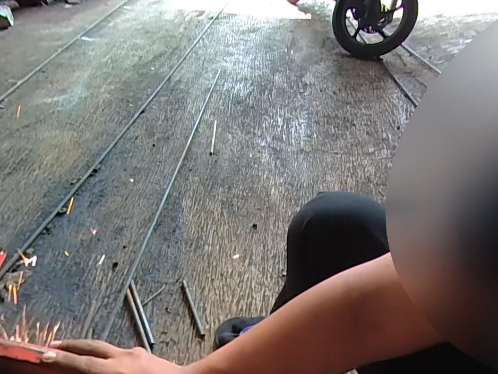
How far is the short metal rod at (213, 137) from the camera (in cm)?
135.1
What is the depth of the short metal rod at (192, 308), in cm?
78.1
